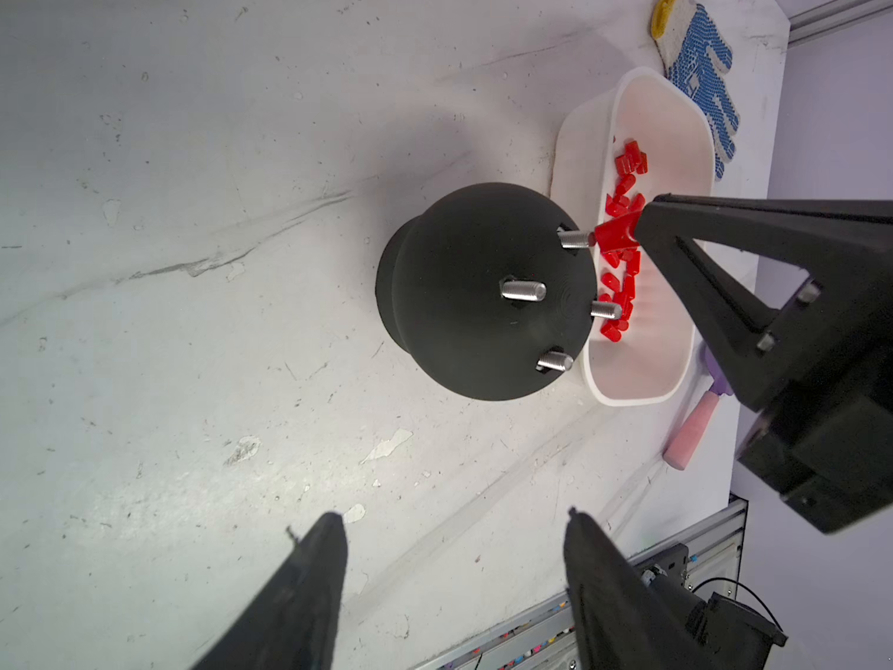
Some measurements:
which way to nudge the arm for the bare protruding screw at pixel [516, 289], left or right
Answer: Right
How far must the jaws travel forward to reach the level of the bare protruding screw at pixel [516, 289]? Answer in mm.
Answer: About 99 mm
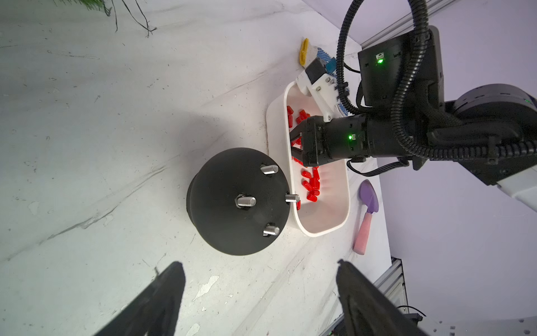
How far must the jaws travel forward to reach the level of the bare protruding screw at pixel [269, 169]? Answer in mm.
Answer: About 107 mm
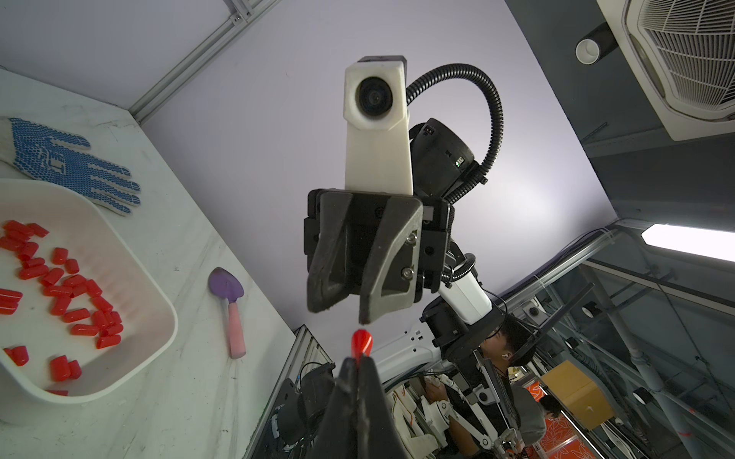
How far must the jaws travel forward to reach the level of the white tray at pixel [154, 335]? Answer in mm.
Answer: About 190 mm
